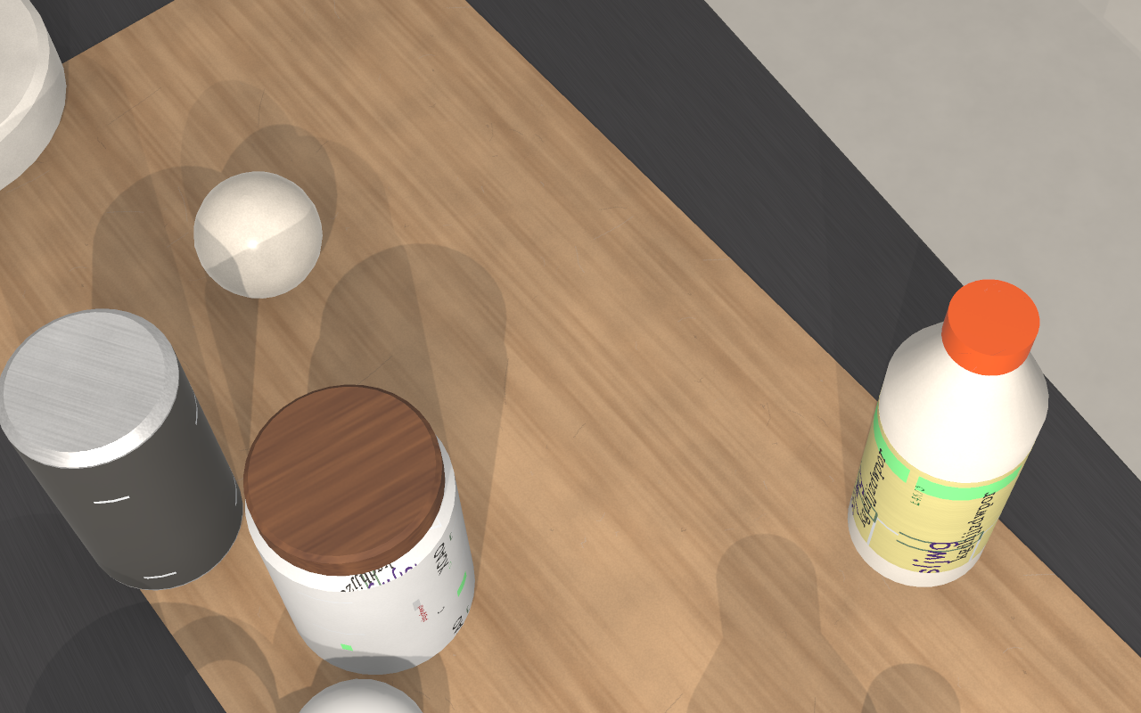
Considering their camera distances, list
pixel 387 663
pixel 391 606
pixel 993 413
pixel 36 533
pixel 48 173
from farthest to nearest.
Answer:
1. pixel 48 173
2. pixel 36 533
3. pixel 387 663
4. pixel 391 606
5. pixel 993 413

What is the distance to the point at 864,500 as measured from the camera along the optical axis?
25.15 inches

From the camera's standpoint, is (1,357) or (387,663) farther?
(1,357)

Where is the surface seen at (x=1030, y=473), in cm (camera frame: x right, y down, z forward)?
(19.6, 5.0, 68.9)

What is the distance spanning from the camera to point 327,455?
1.881 ft

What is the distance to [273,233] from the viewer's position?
70.0 cm

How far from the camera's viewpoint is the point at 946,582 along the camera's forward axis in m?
0.66

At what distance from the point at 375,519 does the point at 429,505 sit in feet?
0.06

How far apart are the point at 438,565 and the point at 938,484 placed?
0.602ft

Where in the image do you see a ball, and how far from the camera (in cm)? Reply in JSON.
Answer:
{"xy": [258, 234], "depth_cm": 69.8}

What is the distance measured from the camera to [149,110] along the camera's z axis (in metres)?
0.80

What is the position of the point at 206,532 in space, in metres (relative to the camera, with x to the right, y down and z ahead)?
(-0.146, 0.071, 0.649)

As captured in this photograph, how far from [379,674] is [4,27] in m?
0.38

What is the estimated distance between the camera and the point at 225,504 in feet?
2.16

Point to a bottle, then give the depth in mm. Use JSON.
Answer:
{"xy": [949, 437], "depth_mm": 560}

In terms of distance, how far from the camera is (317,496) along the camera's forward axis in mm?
565

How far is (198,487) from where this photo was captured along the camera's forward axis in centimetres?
62.4

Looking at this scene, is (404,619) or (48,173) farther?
(48,173)

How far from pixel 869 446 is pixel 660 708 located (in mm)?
133
